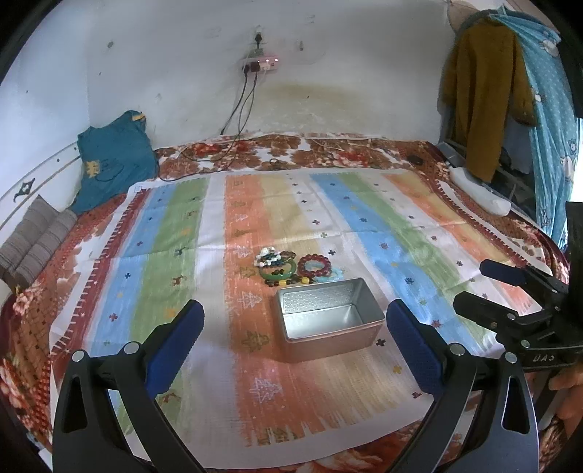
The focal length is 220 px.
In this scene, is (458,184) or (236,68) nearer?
(236,68)

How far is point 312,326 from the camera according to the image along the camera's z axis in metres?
0.34

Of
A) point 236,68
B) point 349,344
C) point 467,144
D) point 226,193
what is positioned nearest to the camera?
point 349,344

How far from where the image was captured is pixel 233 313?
1.146 ft

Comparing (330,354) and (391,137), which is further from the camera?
(391,137)

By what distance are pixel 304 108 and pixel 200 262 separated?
934 mm

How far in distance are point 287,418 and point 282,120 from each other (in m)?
1.15

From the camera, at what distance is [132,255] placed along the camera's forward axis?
0.43 m

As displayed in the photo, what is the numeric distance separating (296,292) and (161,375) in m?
0.28

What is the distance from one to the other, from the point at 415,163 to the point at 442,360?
1209mm

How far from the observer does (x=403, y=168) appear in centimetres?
97.7

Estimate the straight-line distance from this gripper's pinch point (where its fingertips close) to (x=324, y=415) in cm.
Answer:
21.0

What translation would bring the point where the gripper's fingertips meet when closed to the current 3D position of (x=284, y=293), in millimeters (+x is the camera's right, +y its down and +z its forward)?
(-16, 45, 196)

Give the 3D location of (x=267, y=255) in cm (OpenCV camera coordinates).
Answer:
(-6.0, 3.4, 47.4)

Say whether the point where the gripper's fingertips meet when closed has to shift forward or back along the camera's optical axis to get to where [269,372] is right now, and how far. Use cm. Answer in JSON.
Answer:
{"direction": "forward", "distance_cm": 14.3}

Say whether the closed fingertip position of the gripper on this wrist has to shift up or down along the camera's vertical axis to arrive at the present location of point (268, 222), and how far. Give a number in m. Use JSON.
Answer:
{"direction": "up", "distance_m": 0.081}

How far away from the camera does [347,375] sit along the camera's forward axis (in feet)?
0.89

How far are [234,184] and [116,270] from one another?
469mm

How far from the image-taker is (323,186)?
758 mm

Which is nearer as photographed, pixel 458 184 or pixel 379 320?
pixel 379 320

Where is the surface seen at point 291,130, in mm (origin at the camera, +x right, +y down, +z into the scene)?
(-21, -565, 1056)

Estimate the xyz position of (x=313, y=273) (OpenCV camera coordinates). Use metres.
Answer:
(0.035, 0.065, 0.440)

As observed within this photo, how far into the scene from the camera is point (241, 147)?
979mm

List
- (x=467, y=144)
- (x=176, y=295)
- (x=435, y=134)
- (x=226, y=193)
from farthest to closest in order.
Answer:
(x=435, y=134) → (x=467, y=144) → (x=226, y=193) → (x=176, y=295)

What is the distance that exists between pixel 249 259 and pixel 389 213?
1.478 feet

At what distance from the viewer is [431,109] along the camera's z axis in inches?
40.96

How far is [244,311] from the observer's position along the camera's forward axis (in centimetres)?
35.5
